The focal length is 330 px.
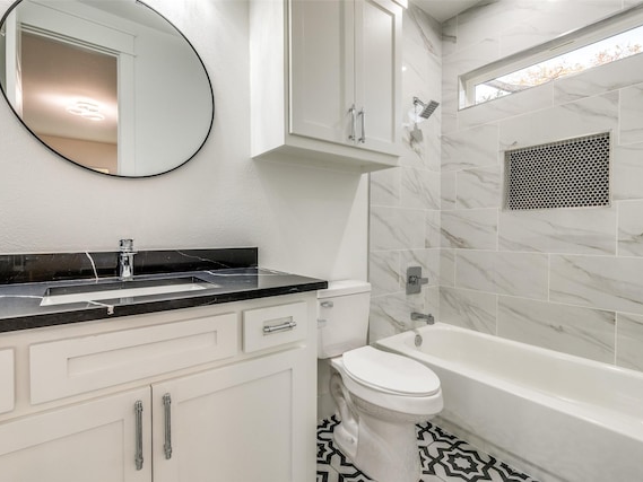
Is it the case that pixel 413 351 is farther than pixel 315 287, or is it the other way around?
pixel 413 351

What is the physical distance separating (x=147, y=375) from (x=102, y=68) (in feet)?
3.82

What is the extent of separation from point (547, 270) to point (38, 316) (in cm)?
236

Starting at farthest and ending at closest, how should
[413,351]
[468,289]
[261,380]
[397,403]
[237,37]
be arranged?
[468,289]
[413,351]
[237,37]
[397,403]
[261,380]

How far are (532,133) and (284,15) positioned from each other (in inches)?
64.7

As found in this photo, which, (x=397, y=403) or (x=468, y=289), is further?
(x=468, y=289)

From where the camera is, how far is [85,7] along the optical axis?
3.94 feet

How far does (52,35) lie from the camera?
1143 millimetres

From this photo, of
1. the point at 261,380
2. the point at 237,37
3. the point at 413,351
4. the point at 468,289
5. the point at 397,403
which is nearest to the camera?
the point at 261,380

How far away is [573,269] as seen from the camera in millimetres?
1897

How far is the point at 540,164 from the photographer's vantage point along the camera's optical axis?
203 centimetres

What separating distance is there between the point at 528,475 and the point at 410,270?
1.22m

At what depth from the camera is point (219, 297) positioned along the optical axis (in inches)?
35.9

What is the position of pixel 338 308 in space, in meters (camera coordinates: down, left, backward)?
(0.35, -0.09, -1.69)

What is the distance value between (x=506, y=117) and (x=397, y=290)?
1.34m

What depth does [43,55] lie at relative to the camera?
3.71 feet

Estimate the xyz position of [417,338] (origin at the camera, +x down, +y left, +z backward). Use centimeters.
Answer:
(65, -64, -218)

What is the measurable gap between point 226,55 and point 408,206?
146 cm

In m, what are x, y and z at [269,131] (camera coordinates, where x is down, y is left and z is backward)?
(-0.49, 0.23, -1.45)

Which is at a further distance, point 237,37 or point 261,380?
point 237,37

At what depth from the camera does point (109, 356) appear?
77cm

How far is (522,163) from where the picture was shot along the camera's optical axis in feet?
6.92

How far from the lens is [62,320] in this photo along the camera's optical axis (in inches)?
27.4
